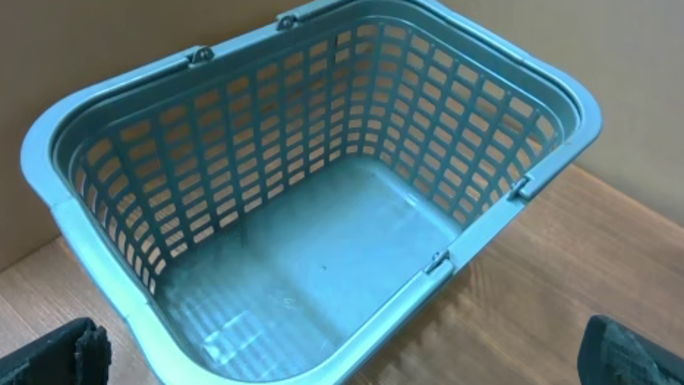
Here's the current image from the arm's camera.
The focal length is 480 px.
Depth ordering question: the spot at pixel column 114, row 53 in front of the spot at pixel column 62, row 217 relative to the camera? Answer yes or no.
no

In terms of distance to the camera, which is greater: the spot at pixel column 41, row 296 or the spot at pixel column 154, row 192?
the spot at pixel column 41, row 296

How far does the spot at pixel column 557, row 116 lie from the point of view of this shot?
~458 mm

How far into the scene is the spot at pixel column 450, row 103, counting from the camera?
~573 mm

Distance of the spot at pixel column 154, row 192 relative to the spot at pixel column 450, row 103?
~351 mm

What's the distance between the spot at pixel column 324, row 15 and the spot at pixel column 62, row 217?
~331 mm

